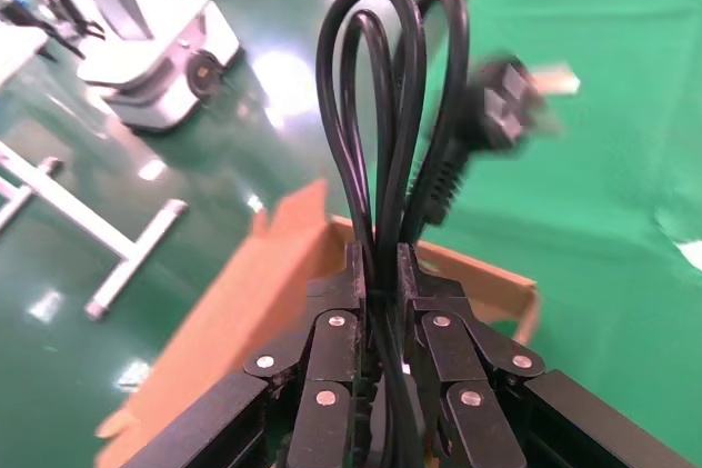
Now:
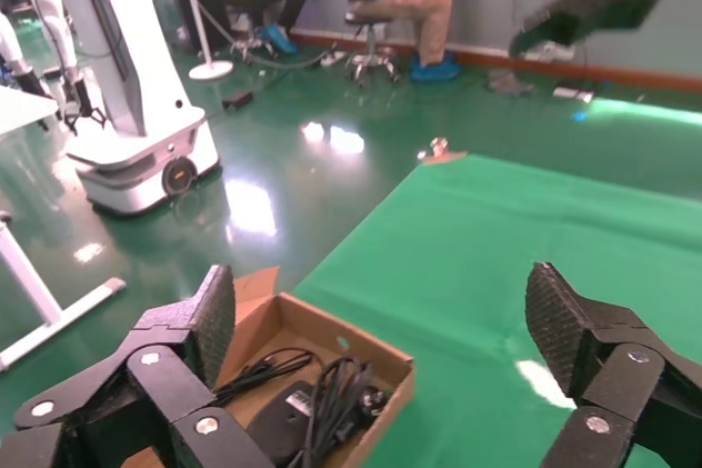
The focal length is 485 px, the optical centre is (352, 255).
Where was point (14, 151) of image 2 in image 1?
[45, 89]
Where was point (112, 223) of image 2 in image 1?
[156, 142]
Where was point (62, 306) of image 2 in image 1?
[133, 239]
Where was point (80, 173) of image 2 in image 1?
[106, 99]
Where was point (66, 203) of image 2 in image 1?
[110, 129]
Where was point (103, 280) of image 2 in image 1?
[162, 204]
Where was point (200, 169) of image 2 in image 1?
[223, 59]
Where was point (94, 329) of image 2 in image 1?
[172, 253]
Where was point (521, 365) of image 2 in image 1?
[688, 250]
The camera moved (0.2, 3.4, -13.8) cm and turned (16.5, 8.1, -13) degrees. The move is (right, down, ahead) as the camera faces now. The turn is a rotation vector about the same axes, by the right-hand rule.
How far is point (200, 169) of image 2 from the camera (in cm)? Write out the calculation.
Same point in image 1: (223, 59)
Lens distortion: small
Without the rotation = (223, 59) rotated by (-16.5, -8.1, 13) degrees = (191, 173)
Shift in x = 191 - 200 = -9 px, too small to triangulate
Estimated depth: about 239.8 cm
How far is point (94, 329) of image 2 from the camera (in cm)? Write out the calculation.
Same point in image 1: (172, 253)
Lens distortion: small
Without the rotation = (172, 253) rotated by (-16.5, -8.1, 13) degrees = (71, 346)
Shift in x = 71 - 94 = -23 px
Pixels from centre = 71 - 352 = -281 px
Depth = (focal length * move right - pixels from centre * move ahead) / shift = (485 * 0.2 - (-281) * (-13.8)) / (-23) = (97 - 3877.8) / (-23) = -3780.8 / (-23) = 164.4 cm
